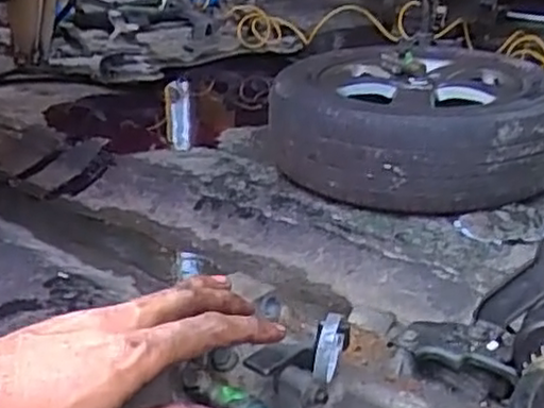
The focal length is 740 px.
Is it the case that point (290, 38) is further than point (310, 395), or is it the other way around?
point (290, 38)

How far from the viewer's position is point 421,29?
2.447 m

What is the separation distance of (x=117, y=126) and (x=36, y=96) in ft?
0.952

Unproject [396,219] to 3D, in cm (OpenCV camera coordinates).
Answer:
(25.8, 3.2, 152.8)

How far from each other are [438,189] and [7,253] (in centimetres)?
87.0

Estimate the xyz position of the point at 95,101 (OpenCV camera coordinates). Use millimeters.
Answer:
(-580, -337, 2433)

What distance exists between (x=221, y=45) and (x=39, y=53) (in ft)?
3.616

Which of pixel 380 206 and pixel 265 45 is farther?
pixel 265 45

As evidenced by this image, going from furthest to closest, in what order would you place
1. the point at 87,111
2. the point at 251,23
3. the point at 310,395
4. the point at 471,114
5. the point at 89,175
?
the point at 251,23 > the point at 87,111 > the point at 89,175 > the point at 471,114 > the point at 310,395

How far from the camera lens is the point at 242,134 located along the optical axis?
6.725 ft

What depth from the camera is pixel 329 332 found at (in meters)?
0.382

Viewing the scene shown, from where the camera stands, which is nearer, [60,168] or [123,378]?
[123,378]

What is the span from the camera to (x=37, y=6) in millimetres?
1621

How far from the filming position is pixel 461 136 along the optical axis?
56.84 inches

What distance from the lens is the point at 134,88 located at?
7.888ft

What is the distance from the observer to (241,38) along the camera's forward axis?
2798 mm

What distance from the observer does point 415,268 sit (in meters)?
1.391

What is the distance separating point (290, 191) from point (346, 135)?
0.202 meters

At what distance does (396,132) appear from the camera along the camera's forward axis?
1442 mm

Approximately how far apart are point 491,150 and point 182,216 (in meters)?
0.673

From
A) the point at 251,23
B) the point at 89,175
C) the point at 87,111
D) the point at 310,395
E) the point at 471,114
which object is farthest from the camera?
the point at 251,23

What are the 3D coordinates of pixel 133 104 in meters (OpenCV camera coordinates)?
(-0.452, -0.324, 2.416)

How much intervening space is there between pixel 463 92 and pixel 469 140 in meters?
0.276
